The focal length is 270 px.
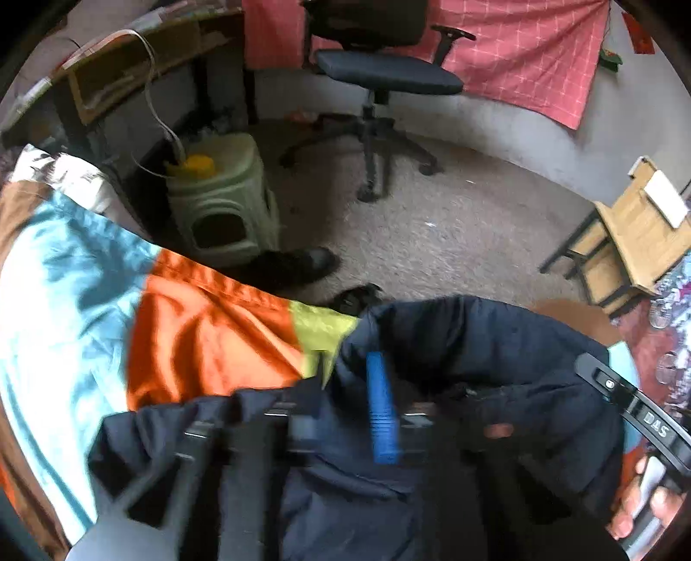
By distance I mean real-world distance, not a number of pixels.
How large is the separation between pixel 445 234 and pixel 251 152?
0.706 m

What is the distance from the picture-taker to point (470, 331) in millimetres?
172

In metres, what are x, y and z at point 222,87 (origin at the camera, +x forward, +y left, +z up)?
(0.966, 0.658, 1.056)

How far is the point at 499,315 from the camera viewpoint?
17.4 centimetres

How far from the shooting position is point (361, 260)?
821 millimetres

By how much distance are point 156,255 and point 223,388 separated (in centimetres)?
19.2

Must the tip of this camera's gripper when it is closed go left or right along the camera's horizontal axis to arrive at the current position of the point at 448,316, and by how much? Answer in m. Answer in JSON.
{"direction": "right", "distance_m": 0.065}

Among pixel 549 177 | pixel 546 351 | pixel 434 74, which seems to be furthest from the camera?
pixel 549 177

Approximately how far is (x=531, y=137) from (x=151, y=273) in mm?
1769

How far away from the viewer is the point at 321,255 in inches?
30.38

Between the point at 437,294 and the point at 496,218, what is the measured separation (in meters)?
0.530

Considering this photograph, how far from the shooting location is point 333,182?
38.12 inches

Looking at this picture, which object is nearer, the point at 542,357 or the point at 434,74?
the point at 542,357

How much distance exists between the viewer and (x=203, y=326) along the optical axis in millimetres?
203

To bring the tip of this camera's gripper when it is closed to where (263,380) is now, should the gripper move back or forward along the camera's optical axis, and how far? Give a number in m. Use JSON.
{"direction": "forward", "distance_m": 0.068}

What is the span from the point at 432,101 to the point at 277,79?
78.1cm

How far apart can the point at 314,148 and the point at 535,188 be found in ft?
4.137

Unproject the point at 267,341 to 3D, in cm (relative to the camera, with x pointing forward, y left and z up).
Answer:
(21.9, 6.9, -4.5)

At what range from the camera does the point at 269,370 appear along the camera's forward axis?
0.202m

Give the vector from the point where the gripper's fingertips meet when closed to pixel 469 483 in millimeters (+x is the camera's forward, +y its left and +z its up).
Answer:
(-83, -30, -14)

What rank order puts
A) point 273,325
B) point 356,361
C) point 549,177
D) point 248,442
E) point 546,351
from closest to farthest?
point 248,442 < point 356,361 < point 546,351 < point 273,325 < point 549,177

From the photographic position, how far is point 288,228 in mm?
848

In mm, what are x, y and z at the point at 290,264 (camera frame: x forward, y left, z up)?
(733, 161, 71)

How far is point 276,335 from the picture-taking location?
0.222 metres

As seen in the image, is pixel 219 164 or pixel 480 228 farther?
pixel 480 228

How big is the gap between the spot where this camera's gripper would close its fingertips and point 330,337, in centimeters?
13.0
